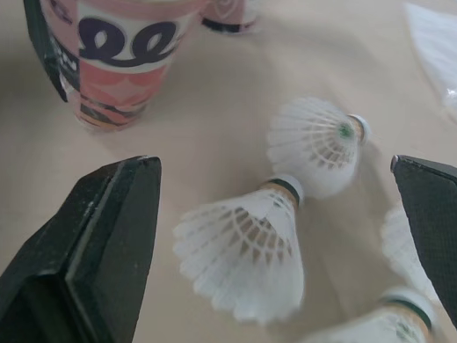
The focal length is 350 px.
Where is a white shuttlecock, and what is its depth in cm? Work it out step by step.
Position in the image: (236, 248)
Edges: (174, 250), (299, 249)
Span in the image = √((299 − 174)² + (250 − 249)²) = 125 px
Physical span ≈ 6.2 cm
Distance = focal length × physical span / span in the image = 350 × 6.2 / 125 = 17.4 cm
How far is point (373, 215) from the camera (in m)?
0.215
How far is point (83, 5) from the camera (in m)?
0.110
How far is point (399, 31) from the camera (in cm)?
42.9
